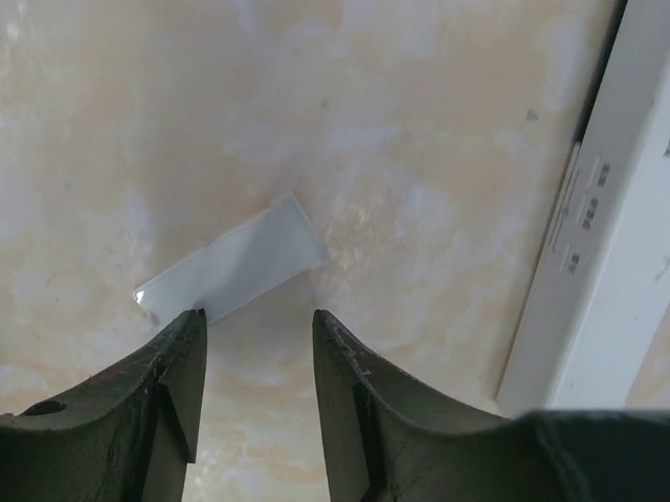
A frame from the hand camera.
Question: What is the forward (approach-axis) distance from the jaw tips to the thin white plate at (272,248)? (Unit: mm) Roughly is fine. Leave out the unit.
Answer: 15

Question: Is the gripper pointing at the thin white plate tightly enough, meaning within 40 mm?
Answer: Yes.

